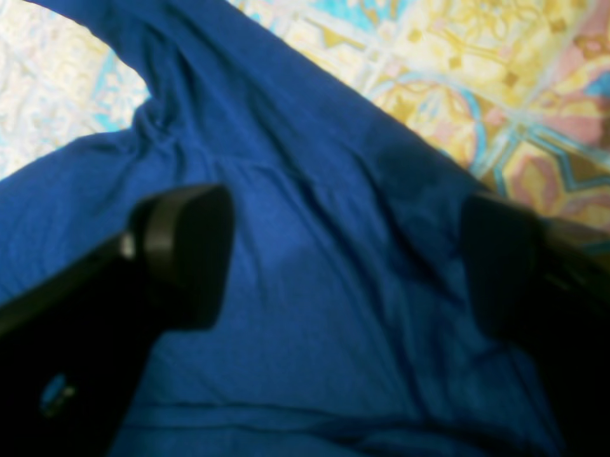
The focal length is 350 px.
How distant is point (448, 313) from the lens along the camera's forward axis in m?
0.198

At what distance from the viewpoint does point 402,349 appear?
209mm

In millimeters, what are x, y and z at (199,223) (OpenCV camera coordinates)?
(-24, -1, 85)

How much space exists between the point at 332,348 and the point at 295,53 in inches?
8.24

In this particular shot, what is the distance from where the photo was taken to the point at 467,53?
0.644 feet

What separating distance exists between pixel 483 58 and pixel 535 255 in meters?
0.173

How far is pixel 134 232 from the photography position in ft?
0.247

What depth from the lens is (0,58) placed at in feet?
1.652

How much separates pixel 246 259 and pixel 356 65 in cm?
15.8

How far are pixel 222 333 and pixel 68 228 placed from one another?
22.3cm

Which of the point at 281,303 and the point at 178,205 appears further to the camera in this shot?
the point at 281,303

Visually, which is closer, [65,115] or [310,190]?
[310,190]

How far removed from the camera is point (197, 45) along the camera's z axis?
0.978 ft

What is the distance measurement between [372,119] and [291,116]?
6.2 centimetres

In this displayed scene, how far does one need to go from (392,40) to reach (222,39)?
0.142 meters

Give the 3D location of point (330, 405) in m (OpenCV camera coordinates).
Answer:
(0.017, 0.117, 0.229)

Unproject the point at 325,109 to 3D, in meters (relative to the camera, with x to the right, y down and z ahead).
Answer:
(0.015, -0.082, 0.240)

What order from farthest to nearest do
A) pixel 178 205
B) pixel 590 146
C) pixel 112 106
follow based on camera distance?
1. pixel 112 106
2. pixel 590 146
3. pixel 178 205

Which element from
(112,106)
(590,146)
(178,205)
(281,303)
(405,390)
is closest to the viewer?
(178,205)

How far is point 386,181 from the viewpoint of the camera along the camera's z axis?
217 mm

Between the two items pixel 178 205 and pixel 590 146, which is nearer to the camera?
pixel 178 205

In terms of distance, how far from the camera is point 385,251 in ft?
0.716

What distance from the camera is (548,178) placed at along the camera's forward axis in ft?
0.576
